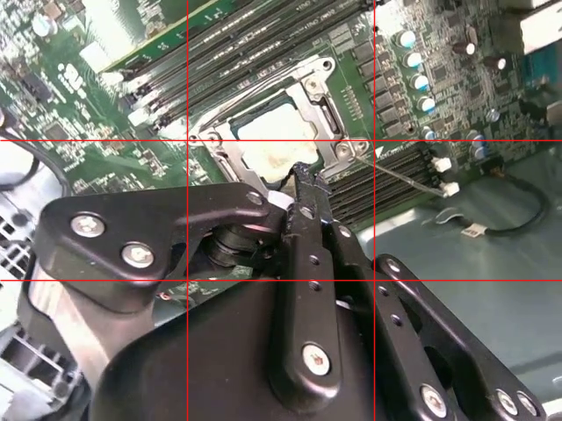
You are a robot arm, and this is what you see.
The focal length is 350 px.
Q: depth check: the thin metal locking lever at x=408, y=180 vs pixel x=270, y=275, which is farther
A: The thin metal locking lever at x=408, y=180 is farther.
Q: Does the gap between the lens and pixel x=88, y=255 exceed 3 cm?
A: yep
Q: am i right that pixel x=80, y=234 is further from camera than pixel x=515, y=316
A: nope
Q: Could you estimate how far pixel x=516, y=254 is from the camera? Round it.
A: It's 19 cm away.
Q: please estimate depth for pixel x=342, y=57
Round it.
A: Roughly 20 cm from the viewpoint.
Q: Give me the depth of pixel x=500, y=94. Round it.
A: Depth: 21 cm.
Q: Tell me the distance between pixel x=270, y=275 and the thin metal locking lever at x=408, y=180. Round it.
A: Just about 17 cm.
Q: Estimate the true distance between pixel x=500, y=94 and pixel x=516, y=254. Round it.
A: Just about 10 cm.
